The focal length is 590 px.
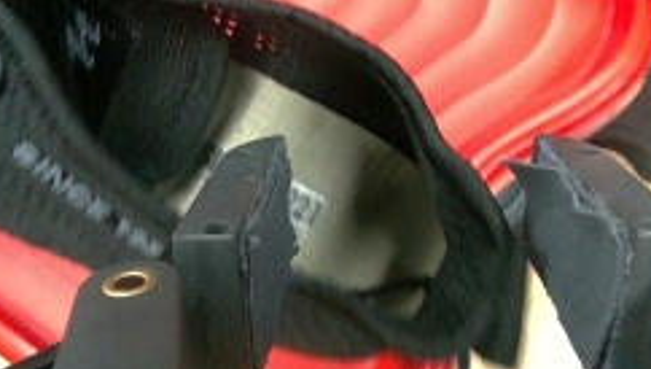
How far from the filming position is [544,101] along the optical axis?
225mm

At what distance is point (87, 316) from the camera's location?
69 millimetres

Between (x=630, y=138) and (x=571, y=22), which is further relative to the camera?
(x=630, y=138)

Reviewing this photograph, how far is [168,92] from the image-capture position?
7.53 inches

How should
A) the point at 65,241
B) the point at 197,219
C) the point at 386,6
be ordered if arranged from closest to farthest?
the point at 197,219 < the point at 65,241 < the point at 386,6

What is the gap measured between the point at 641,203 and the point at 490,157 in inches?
5.50

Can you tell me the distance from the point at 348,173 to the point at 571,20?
12.3 centimetres

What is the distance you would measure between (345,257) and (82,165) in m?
0.086

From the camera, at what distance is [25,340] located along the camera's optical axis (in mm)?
193

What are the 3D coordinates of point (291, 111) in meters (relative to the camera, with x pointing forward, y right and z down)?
(0.195, -0.011, -0.024)

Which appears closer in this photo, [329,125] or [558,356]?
[329,125]

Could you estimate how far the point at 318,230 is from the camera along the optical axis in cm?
19.5

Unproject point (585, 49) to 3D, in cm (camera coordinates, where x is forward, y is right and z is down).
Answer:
(23.4, 10.8, -5.6)

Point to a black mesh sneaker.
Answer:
[1, 111]

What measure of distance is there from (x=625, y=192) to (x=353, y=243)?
0.117m

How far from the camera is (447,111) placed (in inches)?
8.95

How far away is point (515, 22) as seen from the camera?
234 millimetres

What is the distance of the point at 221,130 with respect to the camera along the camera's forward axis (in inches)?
7.77
